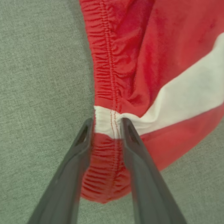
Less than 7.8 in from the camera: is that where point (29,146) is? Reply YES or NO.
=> YES.
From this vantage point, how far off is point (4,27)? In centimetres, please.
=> Approx. 13.0 cm.
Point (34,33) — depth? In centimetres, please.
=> Approx. 13.2 cm.
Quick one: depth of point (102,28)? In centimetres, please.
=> Approx. 12.3 cm.
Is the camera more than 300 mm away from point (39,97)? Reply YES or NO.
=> NO.
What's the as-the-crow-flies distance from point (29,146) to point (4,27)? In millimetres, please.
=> Approx. 105 mm.
